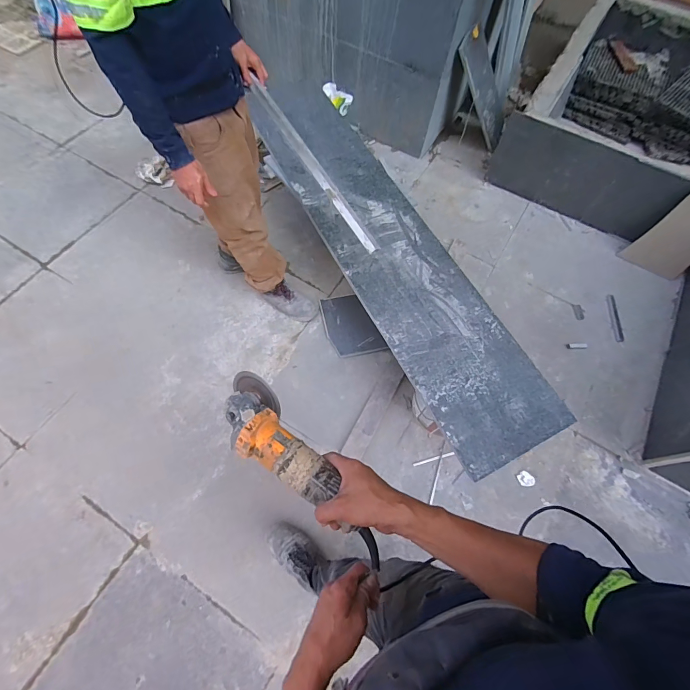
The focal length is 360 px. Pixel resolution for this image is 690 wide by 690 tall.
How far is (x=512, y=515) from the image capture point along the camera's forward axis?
139.1 cm

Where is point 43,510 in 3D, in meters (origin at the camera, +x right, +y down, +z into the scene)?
(-1.101, 0.607, 1.319)

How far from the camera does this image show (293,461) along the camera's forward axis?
1.674 ft

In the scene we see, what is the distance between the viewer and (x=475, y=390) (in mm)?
1191

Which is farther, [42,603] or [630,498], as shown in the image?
[630,498]

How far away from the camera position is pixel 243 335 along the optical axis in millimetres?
1665

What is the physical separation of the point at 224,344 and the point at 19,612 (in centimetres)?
112.1

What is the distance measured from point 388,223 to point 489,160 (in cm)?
125.3

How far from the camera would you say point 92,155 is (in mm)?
2204

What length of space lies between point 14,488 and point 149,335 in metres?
0.736

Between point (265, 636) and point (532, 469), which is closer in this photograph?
point (265, 636)

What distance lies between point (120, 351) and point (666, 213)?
8.764ft

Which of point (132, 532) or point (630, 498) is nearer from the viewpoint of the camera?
point (132, 532)

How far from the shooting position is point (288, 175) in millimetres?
1604

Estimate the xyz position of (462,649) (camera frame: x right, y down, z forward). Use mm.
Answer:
(90, 233, 276)

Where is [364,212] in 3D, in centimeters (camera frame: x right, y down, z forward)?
(8.3, -56.1, 152.7)

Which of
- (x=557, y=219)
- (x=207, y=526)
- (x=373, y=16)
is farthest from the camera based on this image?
(x=557, y=219)

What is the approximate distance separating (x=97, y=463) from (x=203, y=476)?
42.1 centimetres

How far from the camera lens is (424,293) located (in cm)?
134.8

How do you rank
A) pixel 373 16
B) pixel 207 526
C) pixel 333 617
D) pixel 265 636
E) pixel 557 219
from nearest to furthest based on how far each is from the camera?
1. pixel 333 617
2. pixel 265 636
3. pixel 207 526
4. pixel 373 16
5. pixel 557 219

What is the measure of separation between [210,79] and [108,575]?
1579 mm

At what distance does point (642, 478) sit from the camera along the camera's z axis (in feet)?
4.749

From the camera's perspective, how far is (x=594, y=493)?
1.417m
